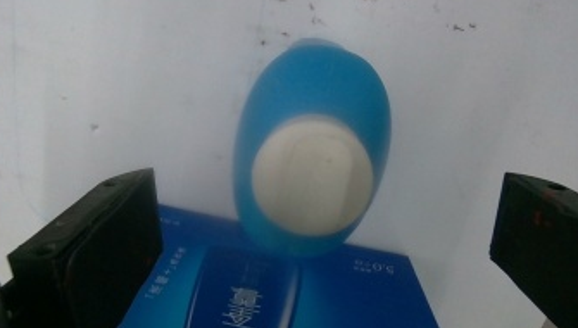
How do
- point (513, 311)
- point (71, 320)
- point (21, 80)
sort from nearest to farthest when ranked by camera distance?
point (71, 320), point (21, 80), point (513, 311)

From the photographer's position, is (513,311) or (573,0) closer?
(573,0)

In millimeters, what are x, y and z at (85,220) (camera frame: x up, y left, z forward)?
(-11, 38, 70)

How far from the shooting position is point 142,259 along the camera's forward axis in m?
0.087

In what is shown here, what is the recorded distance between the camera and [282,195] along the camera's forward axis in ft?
0.327

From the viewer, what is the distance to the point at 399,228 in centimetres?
31.4

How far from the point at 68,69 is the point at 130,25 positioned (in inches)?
2.47

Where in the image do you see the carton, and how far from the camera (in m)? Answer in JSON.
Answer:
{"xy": [283, 308], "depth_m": 0.225}

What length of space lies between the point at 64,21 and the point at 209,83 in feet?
0.383

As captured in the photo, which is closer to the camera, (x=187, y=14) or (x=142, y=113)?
(x=187, y=14)

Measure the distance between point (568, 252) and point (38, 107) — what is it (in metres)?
0.346

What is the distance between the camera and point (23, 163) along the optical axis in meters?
0.314

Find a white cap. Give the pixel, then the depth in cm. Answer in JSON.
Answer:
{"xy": [313, 175], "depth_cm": 9.4}

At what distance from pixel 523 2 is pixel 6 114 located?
1.321 ft

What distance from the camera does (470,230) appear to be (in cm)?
31.3

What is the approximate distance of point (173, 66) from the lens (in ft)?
0.923

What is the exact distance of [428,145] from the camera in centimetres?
29.2

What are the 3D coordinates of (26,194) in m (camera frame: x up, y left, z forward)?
(-0.026, 0.229, 0.323)

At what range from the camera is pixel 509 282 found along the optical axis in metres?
0.327

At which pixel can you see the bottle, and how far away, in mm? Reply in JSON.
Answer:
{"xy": [313, 100], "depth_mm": 113}
